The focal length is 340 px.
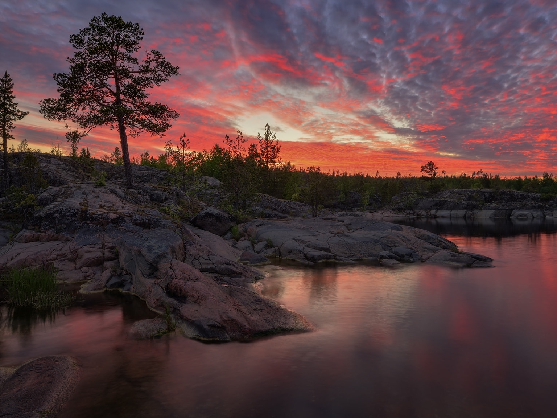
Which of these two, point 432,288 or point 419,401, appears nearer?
point 419,401

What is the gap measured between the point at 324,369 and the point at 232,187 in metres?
31.2

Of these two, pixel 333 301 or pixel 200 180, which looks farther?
pixel 200 180

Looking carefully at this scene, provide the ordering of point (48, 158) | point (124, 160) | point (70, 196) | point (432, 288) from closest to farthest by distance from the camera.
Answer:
1. point (432, 288)
2. point (70, 196)
3. point (124, 160)
4. point (48, 158)

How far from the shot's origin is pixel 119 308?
14793 millimetres

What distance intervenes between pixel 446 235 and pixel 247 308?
148 ft

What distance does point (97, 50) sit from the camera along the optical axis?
27.0m

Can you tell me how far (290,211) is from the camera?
53324mm

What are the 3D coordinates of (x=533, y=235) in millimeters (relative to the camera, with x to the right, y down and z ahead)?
(38346, 3978, 47317)

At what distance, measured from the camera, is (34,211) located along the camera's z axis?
77.1 feet

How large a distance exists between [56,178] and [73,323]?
24.2m

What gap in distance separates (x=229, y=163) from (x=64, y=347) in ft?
96.5

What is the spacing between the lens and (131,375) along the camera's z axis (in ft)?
30.3

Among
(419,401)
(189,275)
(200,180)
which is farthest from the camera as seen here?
(200,180)

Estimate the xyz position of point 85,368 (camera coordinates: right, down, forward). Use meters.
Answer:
(-5.20, 4.35, 9.70)

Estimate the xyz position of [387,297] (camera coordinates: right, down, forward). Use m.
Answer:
(5.45, 4.42, 16.34)

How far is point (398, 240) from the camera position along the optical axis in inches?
1129

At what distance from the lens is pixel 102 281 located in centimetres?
1767

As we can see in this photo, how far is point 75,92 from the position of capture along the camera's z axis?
1081 inches

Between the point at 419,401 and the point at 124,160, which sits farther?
the point at 124,160

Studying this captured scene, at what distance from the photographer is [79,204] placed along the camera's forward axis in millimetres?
22935

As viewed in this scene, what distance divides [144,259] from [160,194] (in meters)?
15.8

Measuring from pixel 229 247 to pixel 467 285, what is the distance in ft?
53.0
